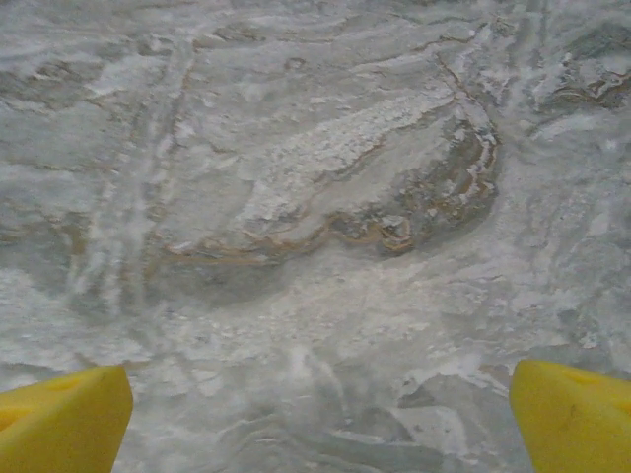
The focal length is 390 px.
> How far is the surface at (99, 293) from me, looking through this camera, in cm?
Around 21.2 cm.
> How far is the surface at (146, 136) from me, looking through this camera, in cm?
Around 24.9 cm.
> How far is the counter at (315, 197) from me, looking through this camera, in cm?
Around 22.5 cm.
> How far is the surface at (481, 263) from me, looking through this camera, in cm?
Around 20.4 cm.
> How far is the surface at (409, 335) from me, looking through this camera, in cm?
Around 19.3 cm.
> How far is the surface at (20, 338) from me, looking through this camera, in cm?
Around 20.5 cm.
